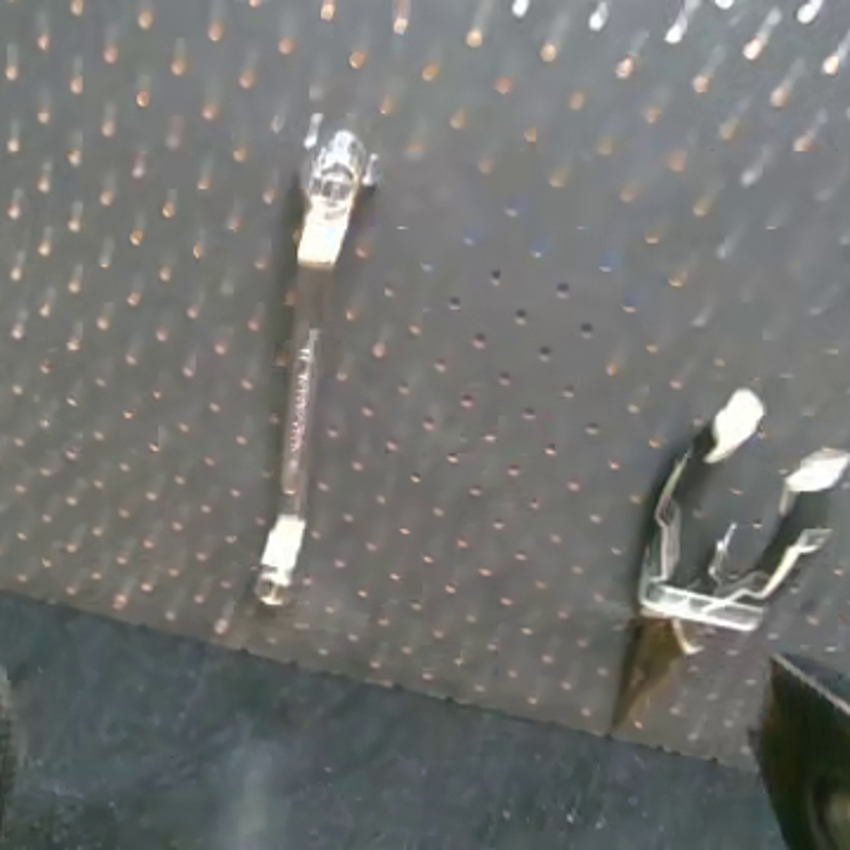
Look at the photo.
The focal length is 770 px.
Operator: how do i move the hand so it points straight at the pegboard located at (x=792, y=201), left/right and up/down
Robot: Right by 13.5 centimetres, up by 2.6 centimetres.
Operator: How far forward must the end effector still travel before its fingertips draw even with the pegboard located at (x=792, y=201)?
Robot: 21.3 centimetres.
